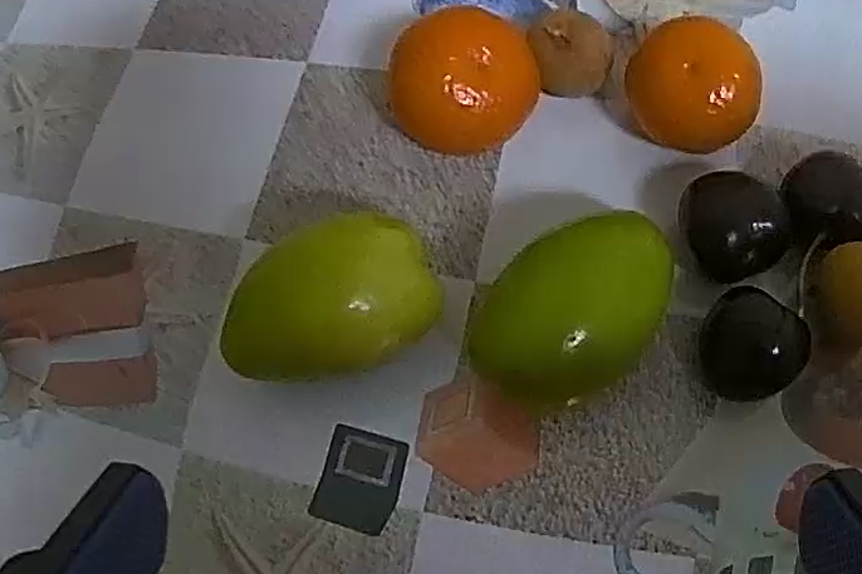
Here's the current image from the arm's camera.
1. Tearing strips off a print of this image starting at its top, which of the green mango near (x=347, y=293) or the small brown fruit near (x=571, y=49) is torn away first?
the small brown fruit
2. If the green mango near (x=347, y=293) were mistakenly moved to exactly where the green oval fruit near (x=577, y=304) is, would it shift to the left or right?
right
3. Which of the green oval fruit near (x=577, y=304) or the green mango near (x=347, y=293) would a right-to-left scan of the image pass over first?
the green oval fruit
4. If the small brown fruit near (x=571, y=49) gets towed away from the middle of the image, which side goes first, left or right?
right
